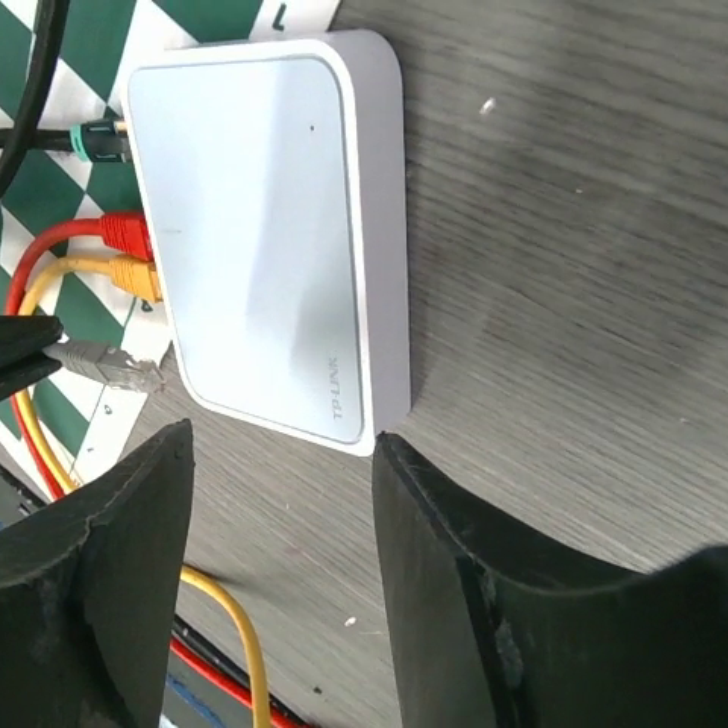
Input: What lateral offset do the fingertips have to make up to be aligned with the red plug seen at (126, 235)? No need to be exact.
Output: left by 2 in
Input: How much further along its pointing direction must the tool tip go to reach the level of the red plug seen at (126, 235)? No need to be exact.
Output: 3 in
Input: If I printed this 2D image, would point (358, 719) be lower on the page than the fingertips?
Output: yes
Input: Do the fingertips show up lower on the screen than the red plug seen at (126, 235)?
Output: yes
